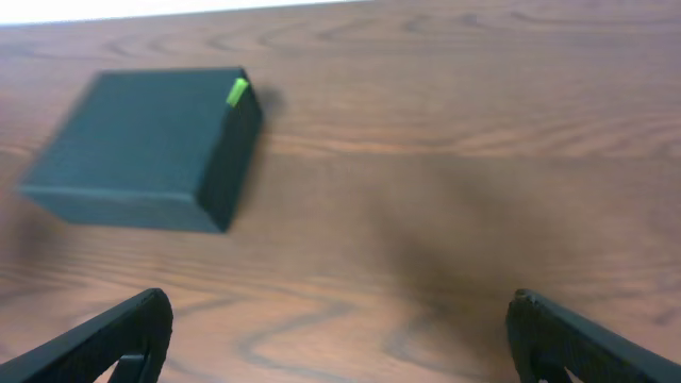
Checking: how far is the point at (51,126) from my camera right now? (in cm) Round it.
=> Maybe 52 cm.
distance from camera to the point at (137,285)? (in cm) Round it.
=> 37 cm from the camera.
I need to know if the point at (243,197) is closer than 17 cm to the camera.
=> no
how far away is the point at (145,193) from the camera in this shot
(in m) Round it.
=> Roughly 0.33 m.
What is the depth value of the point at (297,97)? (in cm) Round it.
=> Roughly 49 cm.
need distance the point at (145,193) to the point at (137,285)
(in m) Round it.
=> approx 0.11 m
